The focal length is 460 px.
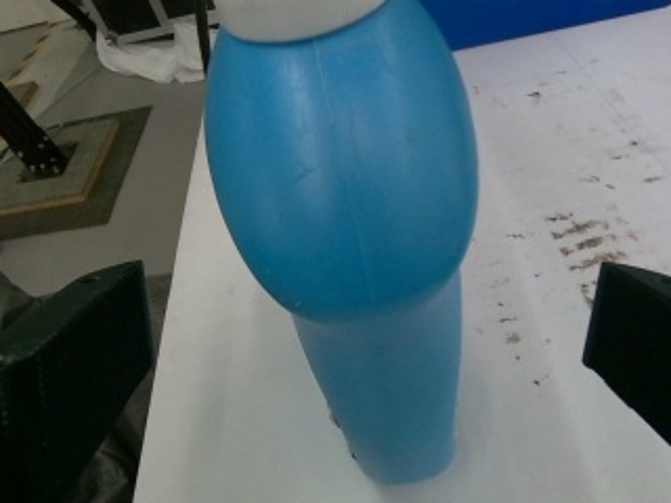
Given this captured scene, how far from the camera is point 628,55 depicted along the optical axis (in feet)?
1.094

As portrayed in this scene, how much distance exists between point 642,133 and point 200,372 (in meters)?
0.298

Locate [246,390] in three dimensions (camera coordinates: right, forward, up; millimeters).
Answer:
(-44, 226, -69)

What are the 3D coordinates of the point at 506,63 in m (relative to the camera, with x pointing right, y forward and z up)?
(0.132, 0.354, 0.145)

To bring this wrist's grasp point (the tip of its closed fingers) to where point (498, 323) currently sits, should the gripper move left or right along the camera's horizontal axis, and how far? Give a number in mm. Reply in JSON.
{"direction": "right", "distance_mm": 73}

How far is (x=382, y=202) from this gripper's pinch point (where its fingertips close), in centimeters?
4.0

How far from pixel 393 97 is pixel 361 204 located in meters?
0.018

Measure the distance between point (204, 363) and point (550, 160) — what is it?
23.7cm

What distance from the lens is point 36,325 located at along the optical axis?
6.6 cm

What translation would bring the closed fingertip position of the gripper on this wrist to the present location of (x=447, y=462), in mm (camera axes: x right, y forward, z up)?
(38, 66, -76)

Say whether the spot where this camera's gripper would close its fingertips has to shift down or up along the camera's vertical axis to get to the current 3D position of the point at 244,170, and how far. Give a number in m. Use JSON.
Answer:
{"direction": "up", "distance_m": 0.021}

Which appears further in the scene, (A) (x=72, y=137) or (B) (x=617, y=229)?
(A) (x=72, y=137)

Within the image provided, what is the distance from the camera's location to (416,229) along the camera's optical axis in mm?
77

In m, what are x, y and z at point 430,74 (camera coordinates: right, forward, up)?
(0.016, 0.078, 0.030)

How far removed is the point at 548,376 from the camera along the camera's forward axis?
204mm

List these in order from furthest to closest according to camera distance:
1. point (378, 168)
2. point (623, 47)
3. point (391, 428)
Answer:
1. point (623, 47)
2. point (391, 428)
3. point (378, 168)

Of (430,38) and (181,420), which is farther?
(181,420)

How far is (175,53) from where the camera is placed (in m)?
1.811

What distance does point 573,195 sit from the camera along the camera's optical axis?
0.263 metres

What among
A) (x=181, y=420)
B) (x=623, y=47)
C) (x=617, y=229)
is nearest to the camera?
(x=181, y=420)

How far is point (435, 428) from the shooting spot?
14.3 centimetres

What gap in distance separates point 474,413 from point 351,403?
10.0cm

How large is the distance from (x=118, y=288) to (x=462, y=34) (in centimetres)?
36.8

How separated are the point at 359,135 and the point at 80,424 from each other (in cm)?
6.2

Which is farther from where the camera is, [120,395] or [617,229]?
[617,229]

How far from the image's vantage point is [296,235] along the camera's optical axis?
78mm

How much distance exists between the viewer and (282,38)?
0.074 meters
